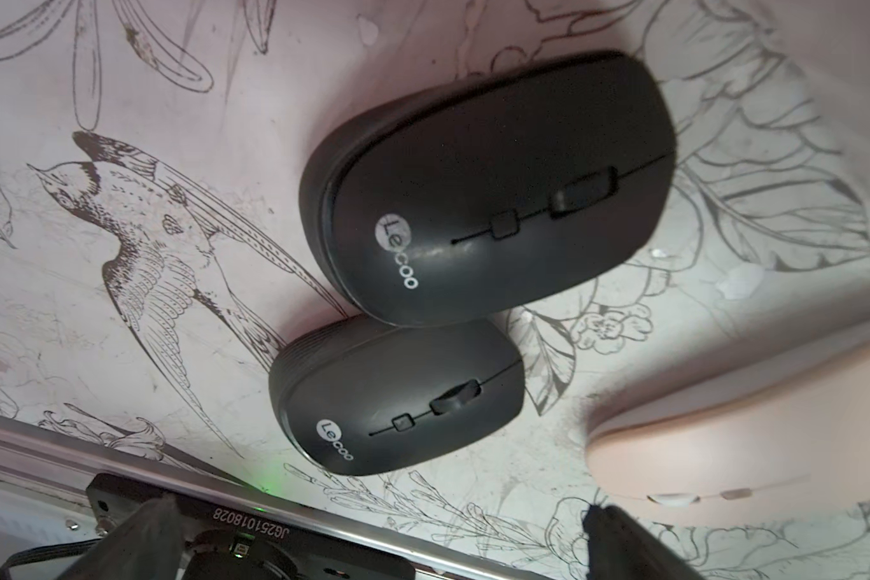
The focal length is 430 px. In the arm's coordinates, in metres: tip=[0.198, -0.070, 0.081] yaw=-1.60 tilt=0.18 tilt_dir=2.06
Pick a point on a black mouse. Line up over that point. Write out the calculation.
Black mouse: pixel (384, 395)
Spot straight below the gripper: (411, 358)
Offset right in the image ≈ -0.009 m
Offset up in the image ≈ -0.013 m
Image right, in the arm's axes = (cos(yaw), sin(yaw)) = (cos(-1.60), sin(-1.60)) = (-0.029, -1.000)
Image up, in the arm's axes = (-sin(yaw), cos(yaw)) = (1.000, -0.029)
Move = offset right × image right + offset up × image up = -0.009 × (-0.029, -1.000) + (-0.013) × (1.000, -0.029) = (-0.013, 0.009) m
Target = tip + move = (0.198, -0.070) + (-0.013, 0.009) = (0.185, -0.061) m
Distance to move = √((-0.013)² + 0.009²) = 0.016 m
Lined up before moving (within 0.02 m)? 0.016 < 0.02, so yes
